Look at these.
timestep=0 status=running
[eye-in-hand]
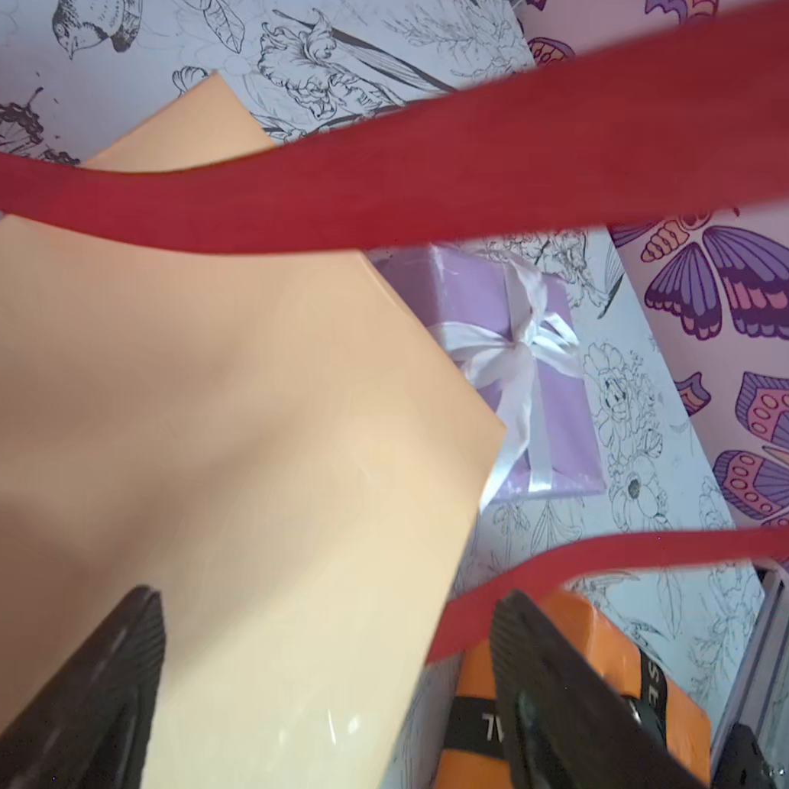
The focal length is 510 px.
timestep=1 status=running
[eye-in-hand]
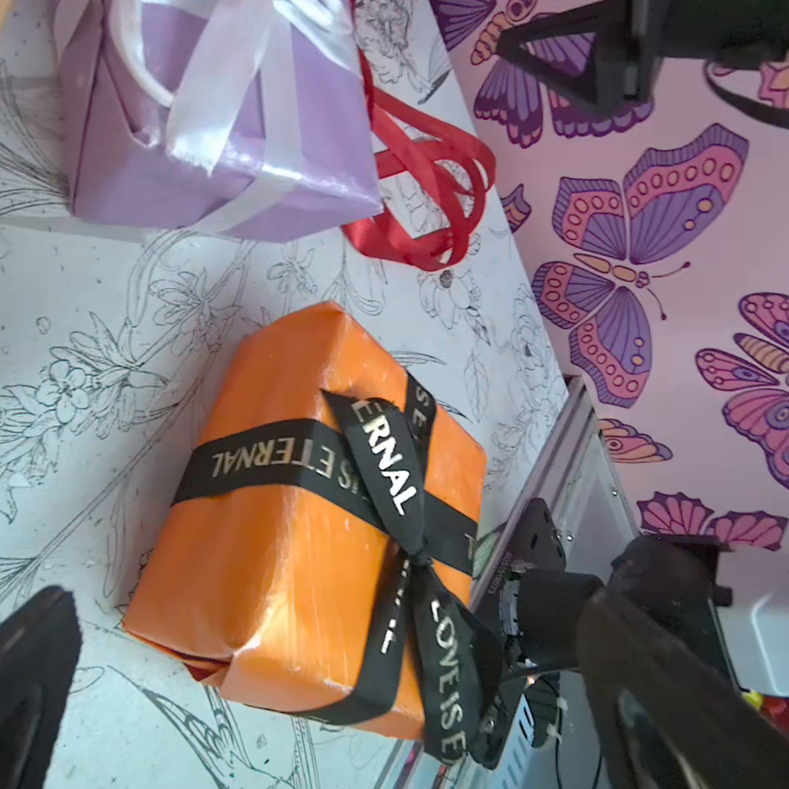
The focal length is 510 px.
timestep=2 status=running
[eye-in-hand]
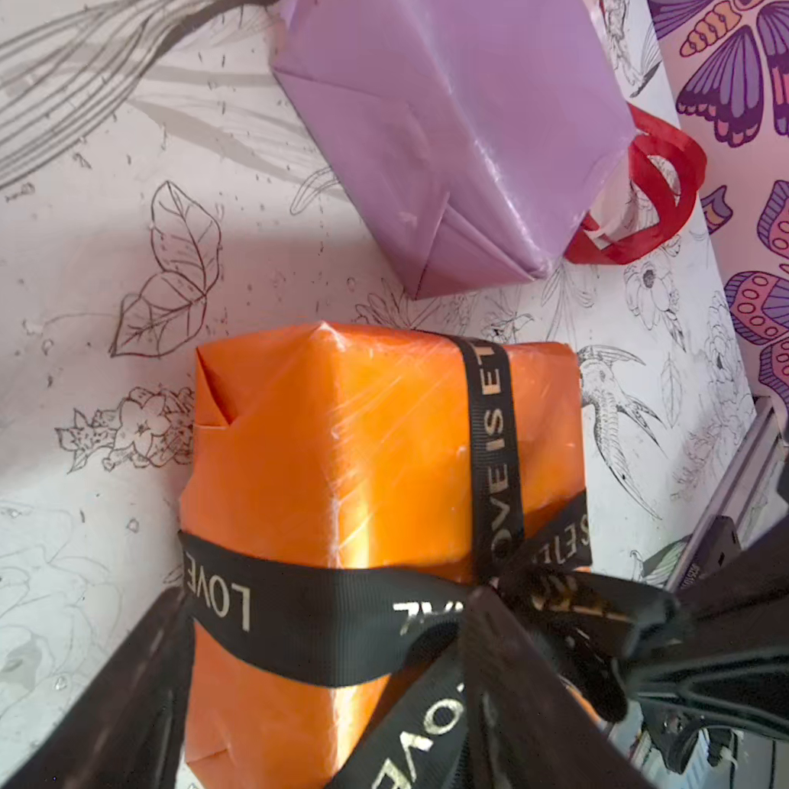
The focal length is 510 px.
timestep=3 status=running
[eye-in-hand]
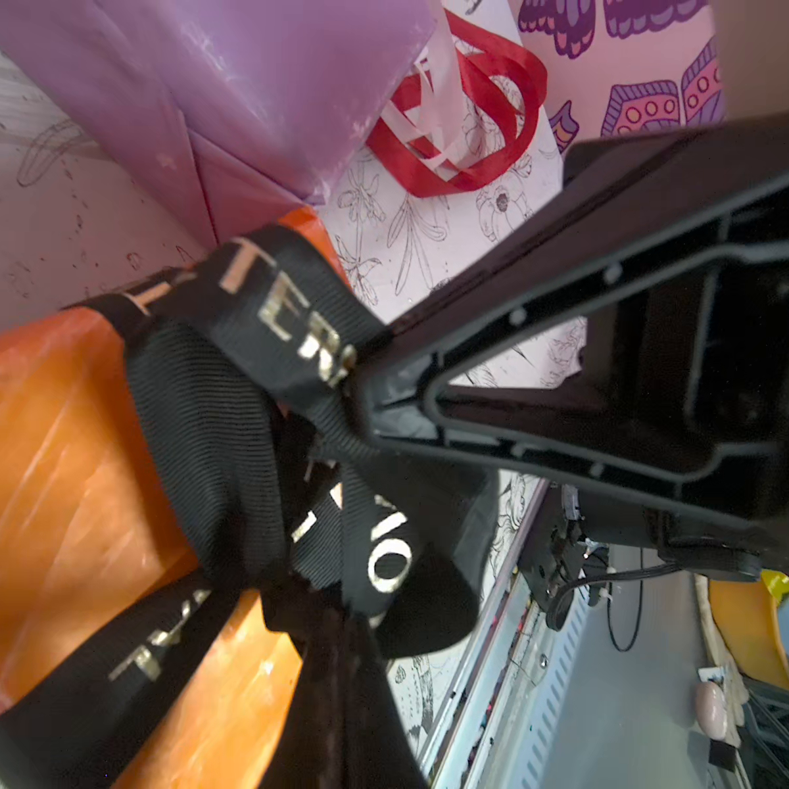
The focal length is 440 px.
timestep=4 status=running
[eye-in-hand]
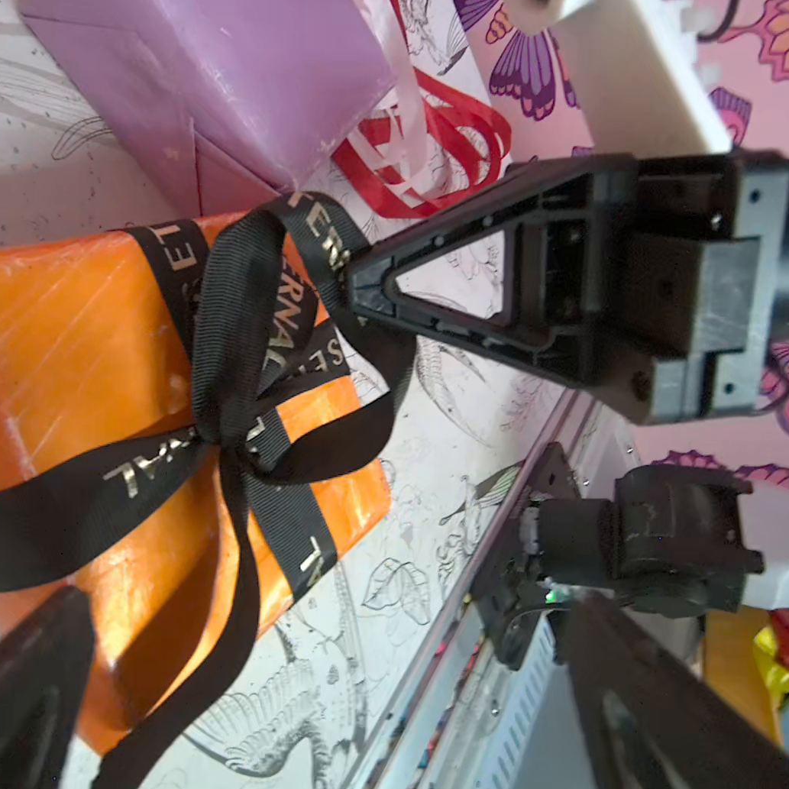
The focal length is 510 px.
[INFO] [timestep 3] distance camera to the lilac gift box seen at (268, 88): 5.4 inches
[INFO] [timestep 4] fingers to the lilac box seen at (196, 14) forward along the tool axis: 6.9 inches
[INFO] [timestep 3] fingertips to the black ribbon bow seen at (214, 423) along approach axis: 0.5 inches
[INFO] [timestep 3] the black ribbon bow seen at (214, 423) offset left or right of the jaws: Left: 1.0 inches
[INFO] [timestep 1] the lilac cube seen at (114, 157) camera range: 7.4 inches
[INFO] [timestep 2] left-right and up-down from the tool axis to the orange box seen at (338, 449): Right: 0.1 inches / up: 0.2 inches
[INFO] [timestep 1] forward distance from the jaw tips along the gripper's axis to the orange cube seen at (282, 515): 2.8 inches
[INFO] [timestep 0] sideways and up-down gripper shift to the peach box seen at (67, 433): Left: 2.3 inches / up: 0.6 inches
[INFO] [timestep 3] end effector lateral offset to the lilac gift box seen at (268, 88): Left: 0.9 inches
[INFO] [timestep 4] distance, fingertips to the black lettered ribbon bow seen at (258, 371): 3.3 inches
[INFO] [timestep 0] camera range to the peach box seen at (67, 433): 4.5 inches
